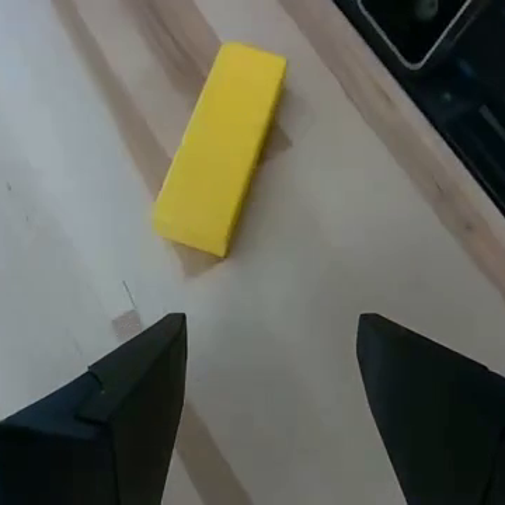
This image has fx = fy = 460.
Query: open gripper how much for the yellow block near (219, 146)? (Unit: millimetres)
Result: From the image, the width of the yellow block near (219, 146) is estimated at 27 mm.
Query: From the camera, how far is the yellow block near (219, 146)? (Unit: millimetres)
Result: The camera's distance to the yellow block near (219, 146) comes out to 150 mm.
